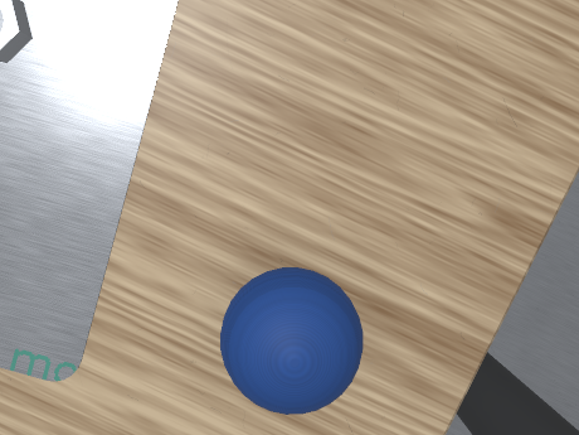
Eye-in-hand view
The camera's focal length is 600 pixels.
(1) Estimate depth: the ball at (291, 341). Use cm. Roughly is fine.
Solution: 25 centimeters.
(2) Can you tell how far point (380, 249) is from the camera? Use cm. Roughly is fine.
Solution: 32 centimeters.
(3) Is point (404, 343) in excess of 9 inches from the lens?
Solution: Yes.
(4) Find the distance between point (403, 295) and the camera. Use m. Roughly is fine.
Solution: 0.32 meters.
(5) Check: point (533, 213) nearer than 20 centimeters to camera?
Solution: No.
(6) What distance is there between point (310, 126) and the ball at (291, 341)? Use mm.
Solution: 114 millimeters.
